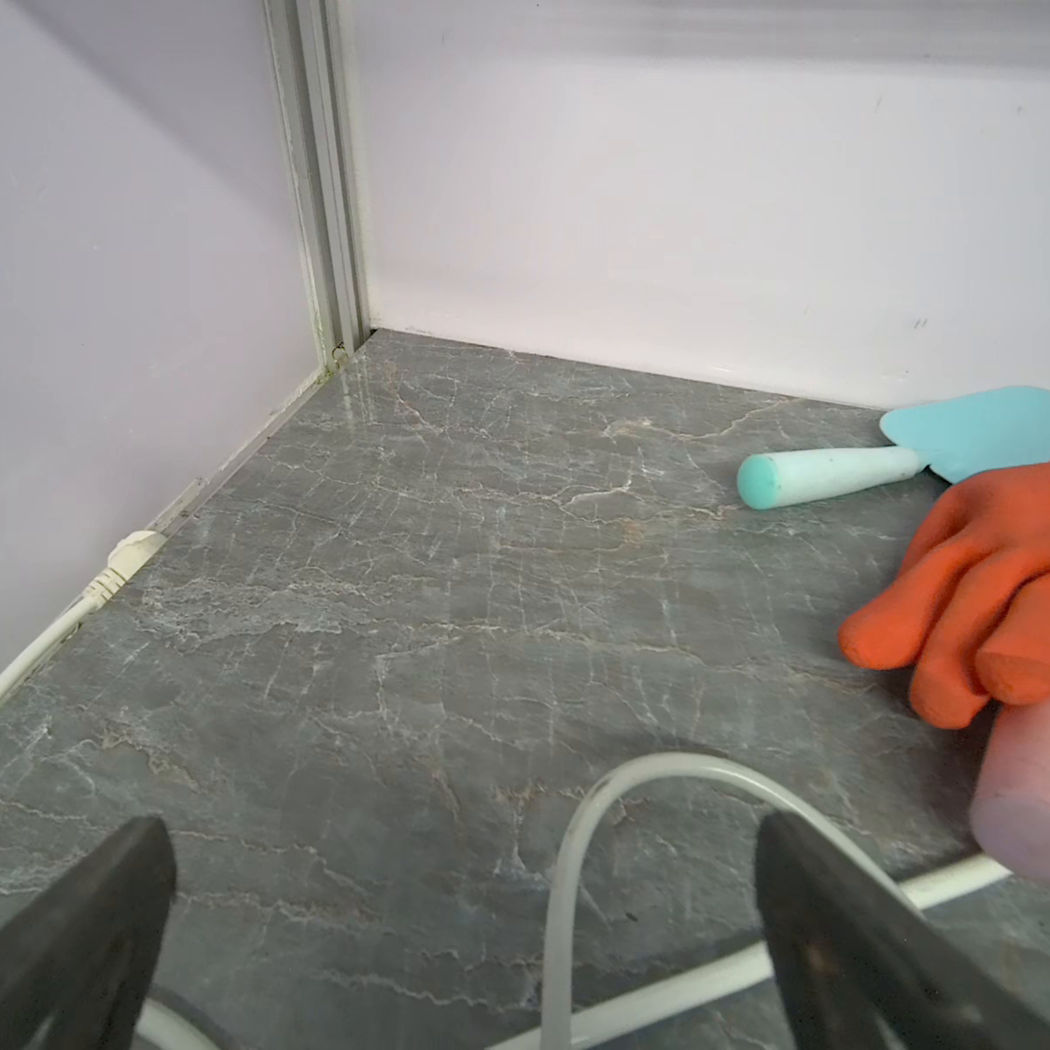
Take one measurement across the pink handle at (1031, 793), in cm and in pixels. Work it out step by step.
Actual span ≈ 5.1 cm
Opposite edges: (1027, 706), (1035, 879)
Apparent span = sqrt((1035 - 1027)^2 + (879 - 706)^2) = 173 px
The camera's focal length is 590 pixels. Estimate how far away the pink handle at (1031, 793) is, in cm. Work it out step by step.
Distance = focal length * actual span / apparent span = 590 * 5.1 / 173 = 17.4 cm
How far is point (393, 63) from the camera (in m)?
0.386
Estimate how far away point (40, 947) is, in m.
0.067
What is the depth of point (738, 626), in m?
0.256
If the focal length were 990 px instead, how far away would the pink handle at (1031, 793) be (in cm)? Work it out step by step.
Distance = focal length * actual span / apparent span = 990 * 5.1 / 173 = 29.2 cm
